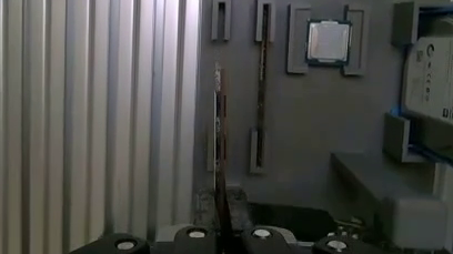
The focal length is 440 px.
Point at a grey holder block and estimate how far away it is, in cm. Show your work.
Location: (398, 128)
Endpoints: (404, 119), (404, 162)
Size in pixels = 162 - 119 = 43 px
Physical size ≈ 3.4 cm
Depth = focal length · physical size / size in pixels = 440 · 3.4 / 43 = 34.8 cm
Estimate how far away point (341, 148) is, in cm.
38.0
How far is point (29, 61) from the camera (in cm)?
39.5
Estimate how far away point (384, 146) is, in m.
0.374
